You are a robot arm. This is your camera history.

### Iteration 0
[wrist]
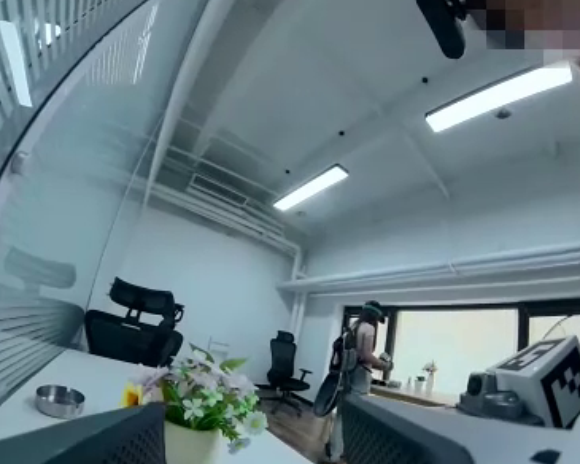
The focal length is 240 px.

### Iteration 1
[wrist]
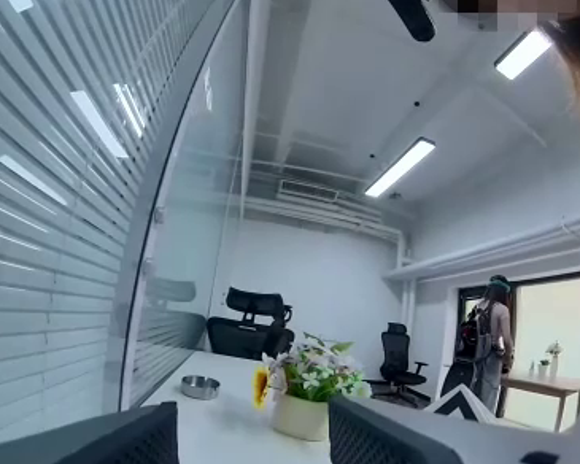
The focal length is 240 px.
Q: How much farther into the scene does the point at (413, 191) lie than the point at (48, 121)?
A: 371 centimeters.
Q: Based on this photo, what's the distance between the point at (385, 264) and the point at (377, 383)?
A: 216 centimeters.
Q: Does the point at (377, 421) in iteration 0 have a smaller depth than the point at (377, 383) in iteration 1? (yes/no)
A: Yes.
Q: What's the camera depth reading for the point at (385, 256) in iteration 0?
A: 340 centimeters.
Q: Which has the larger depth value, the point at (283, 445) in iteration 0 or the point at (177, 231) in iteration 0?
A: The point at (177, 231) in iteration 0.
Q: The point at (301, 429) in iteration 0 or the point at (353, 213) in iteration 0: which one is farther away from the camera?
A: The point at (353, 213) in iteration 0.
